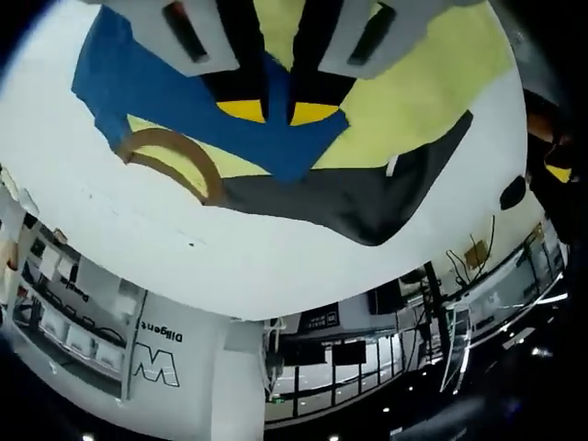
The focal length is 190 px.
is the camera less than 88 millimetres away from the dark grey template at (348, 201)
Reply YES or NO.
NO
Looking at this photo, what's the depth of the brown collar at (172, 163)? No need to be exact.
Approx. 182 millimetres
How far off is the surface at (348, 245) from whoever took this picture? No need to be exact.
Approx. 307 millimetres
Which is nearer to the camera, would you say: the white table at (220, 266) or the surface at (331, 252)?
The surface at (331, 252)
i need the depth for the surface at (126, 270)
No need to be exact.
Approx. 486 millimetres
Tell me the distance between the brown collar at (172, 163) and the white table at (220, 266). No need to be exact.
Approx. 253 millimetres
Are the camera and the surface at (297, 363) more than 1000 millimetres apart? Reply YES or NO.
YES
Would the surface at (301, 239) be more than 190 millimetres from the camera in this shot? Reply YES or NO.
YES
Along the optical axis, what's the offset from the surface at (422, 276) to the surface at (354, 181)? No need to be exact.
Approx. -2318 millimetres
